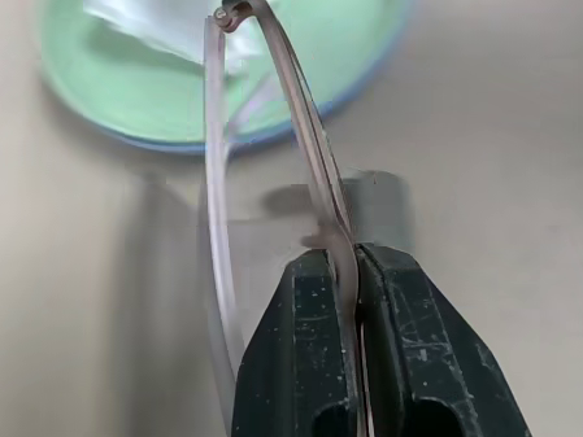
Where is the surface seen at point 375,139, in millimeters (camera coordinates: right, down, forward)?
(35, -33, 210)

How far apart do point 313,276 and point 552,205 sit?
6.10 inches

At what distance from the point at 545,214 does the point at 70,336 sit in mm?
188

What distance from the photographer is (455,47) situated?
0.227 meters

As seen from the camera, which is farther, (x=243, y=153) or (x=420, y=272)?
(x=243, y=153)

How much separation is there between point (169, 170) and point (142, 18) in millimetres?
80

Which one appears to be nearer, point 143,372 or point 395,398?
point 395,398

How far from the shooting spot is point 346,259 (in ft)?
0.297

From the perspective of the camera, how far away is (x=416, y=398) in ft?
0.199

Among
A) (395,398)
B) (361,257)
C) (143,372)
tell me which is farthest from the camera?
(143,372)

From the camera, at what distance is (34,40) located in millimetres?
251

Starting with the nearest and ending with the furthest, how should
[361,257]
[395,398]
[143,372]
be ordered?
[395,398]
[361,257]
[143,372]

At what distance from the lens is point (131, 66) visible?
0.232 m

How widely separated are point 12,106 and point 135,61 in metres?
0.063

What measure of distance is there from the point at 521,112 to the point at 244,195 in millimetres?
122

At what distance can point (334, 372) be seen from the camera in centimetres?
6.3

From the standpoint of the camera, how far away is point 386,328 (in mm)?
71

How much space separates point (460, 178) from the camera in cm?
20.5

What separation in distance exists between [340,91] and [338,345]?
161 mm

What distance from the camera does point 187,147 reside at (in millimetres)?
213

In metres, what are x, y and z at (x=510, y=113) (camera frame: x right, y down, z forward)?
(0.093, -0.045, 0.215)

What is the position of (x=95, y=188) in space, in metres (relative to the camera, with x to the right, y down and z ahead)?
(-0.082, -0.013, 0.214)

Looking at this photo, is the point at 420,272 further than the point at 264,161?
No
